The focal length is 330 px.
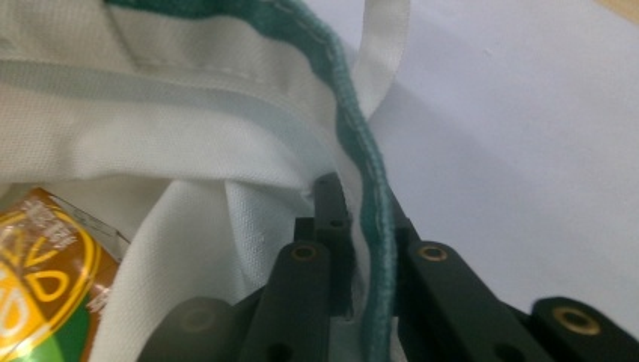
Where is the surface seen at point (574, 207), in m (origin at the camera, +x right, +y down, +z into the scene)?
(0.097, 0.010, 0.123)

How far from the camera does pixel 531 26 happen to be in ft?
0.526

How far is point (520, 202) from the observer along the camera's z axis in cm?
12.5

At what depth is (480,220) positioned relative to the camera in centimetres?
12.3

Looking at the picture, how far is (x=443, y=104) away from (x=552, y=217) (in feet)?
0.202

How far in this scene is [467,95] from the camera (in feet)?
0.477

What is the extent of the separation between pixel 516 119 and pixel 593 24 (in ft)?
0.238

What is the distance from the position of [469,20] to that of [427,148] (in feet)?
0.260

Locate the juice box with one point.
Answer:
(38, 278)

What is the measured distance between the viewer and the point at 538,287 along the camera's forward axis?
11.3 centimetres

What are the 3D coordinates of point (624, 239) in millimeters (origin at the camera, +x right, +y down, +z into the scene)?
(110, 21, 118)

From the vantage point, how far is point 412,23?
6.48 inches

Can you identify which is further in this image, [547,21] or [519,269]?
[547,21]

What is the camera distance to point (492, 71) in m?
0.150

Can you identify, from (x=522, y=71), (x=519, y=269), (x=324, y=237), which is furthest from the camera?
(x=522, y=71)

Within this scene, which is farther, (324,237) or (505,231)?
(505,231)

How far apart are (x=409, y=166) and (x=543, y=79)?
0.078 m

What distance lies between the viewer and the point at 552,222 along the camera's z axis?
12.1 cm
